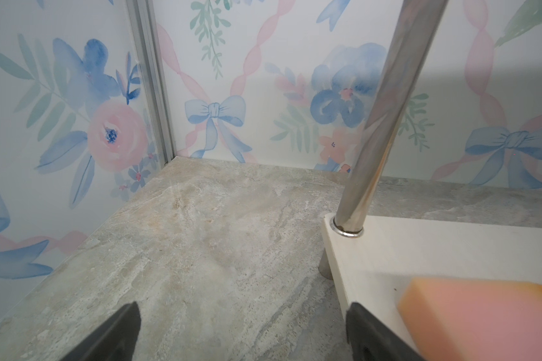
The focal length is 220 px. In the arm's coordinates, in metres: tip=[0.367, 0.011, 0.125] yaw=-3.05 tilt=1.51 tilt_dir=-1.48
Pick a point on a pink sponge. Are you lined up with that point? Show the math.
Pink sponge: pixel (472, 329)
Where the gripper would land if lowered vertically: below the picture
Error right in the picture ≈ 0.113 m
Error up in the picture ≈ 0.002 m
Picture right, in the arm's axes = (cos(yaw), sin(yaw)) = (cos(-3.05), sin(-3.05)) = (-0.996, -0.091)
Picture up, in the arm's axes = (-sin(yaw), cos(yaw)) = (0.091, -0.996)
Move = error right * picture right + error up * picture up = 0.113 * (-0.996, -0.091) + 0.002 * (0.091, -0.996) = (-0.112, -0.012) m
Goal = tip + move = (0.367, 0.011) + (-0.112, -0.012) = (0.255, -0.001) m
Distance to move = sqrt((-0.112)^2 + (-0.012)^2) = 0.113 m
Lined up (within 0.02 m)? 0.113 >= 0.02, so no
